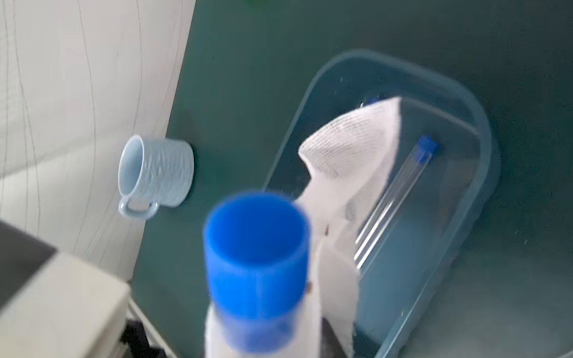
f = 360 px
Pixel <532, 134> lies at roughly 0.260 m from the camera.
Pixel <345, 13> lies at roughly 0.389 m from the camera.
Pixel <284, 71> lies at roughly 0.447 m from the camera.
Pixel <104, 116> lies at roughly 0.601 m from the camera.
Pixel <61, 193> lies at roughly 0.588 m from the camera.
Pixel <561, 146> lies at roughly 0.249 m from the camera.
